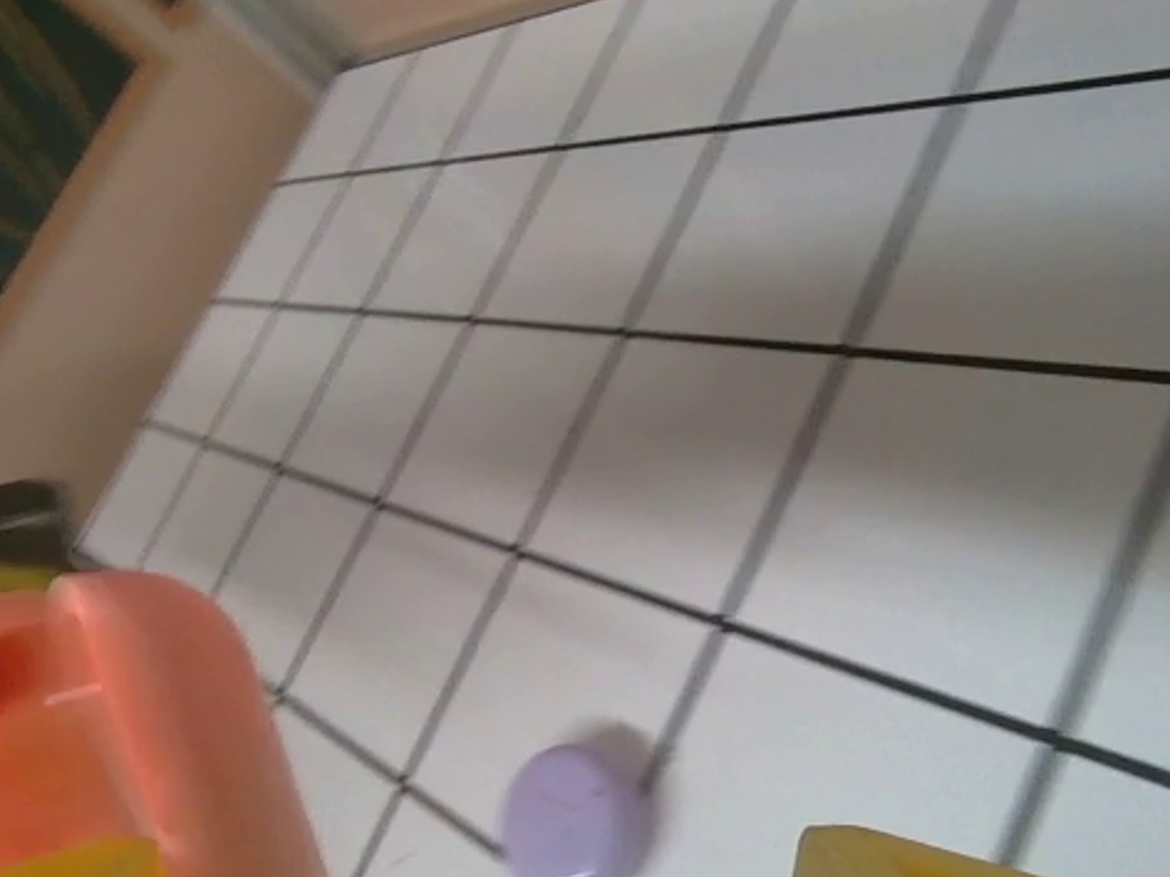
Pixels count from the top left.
From where the picture was taken, the salmon-pink charging case is about 0.104 metres away.
The white tile at pixel (x=945, y=543) is roughly 0.090 metres across.
The white tile at pixel (x=945, y=543) appears at a camera distance of 0.274 metres.
